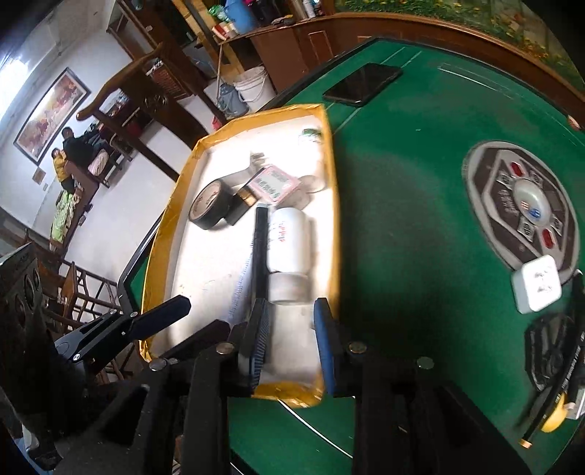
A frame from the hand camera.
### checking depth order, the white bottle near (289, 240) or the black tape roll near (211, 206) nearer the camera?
The white bottle sits closer.

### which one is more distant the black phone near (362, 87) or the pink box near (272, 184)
Probably the black phone.

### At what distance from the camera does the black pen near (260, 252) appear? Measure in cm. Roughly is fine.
Roughly 19 centimetres from the viewpoint.

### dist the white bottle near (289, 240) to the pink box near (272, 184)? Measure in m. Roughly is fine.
My estimate is 0.06 metres.

